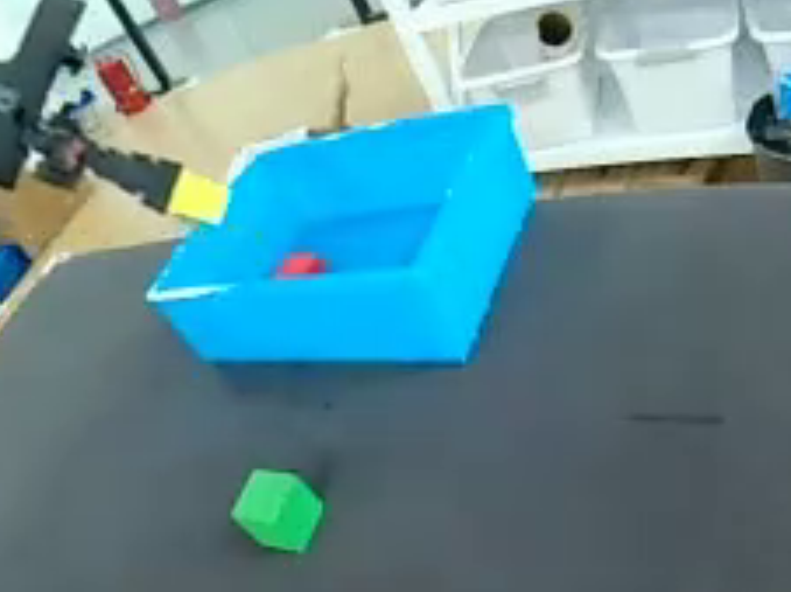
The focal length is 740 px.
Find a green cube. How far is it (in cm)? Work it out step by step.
Location: (278, 506)
Edge pixels: (239, 494), (317, 526)
Apparent span = √((317 − 239)² + (526 − 494)²) = 84 px
Actual span ≈ 4.4 cm
Distance = focal length × actual span / apparent span = 740 × 4.4 / 84 = 38.8 cm
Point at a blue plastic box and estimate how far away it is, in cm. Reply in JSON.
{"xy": [411, 208], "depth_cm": 54.4}
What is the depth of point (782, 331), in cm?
34.6
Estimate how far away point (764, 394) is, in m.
0.326
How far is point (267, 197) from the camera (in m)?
0.563
